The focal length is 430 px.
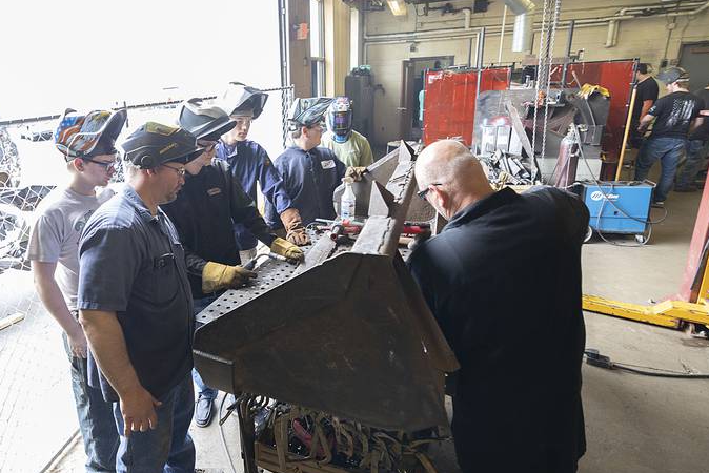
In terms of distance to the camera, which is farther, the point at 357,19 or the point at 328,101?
the point at 357,19

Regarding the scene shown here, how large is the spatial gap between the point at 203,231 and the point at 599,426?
7.44 ft

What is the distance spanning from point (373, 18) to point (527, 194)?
1088 centimetres

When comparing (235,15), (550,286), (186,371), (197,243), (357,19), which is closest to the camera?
(550,286)

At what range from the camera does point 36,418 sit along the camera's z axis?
7.66 feet

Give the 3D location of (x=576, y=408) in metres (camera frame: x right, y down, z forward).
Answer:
(0.69, 0.54, 1.34)

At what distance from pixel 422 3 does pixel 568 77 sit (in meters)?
4.24

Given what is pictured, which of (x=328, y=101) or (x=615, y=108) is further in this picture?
(x=615, y=108)

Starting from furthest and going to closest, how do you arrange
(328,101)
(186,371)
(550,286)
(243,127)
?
1. (328,101)
2. (243,127)
3. (186,371)
4. (550,286)

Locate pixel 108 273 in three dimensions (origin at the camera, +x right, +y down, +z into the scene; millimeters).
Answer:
(-676, 103, 1189)

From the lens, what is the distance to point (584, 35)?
9.35 m

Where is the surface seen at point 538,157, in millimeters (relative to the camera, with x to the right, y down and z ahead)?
(2202, -950, 5225)

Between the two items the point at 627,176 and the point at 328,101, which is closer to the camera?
the point at 328,101

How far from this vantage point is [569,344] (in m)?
1.26

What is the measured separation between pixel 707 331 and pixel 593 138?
8.91 feet

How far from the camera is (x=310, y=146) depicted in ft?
9.60

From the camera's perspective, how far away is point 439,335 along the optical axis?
1.06m

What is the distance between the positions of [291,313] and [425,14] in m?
10.9

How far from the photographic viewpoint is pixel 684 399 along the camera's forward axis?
8.12 ft

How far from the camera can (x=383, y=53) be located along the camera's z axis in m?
11.0

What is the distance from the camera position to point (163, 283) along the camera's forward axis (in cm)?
137

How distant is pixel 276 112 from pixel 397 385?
4919mm

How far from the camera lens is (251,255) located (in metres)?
2.71
